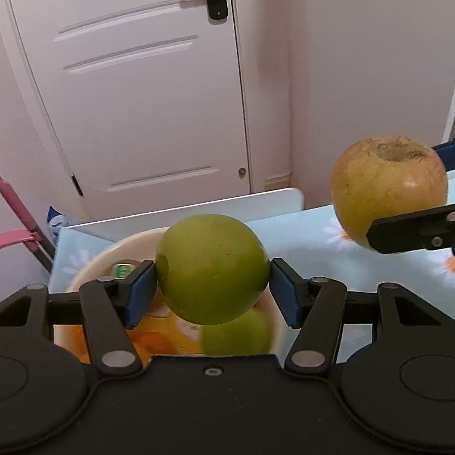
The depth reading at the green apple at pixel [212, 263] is 13 cm.
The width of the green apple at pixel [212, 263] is 5 cm.
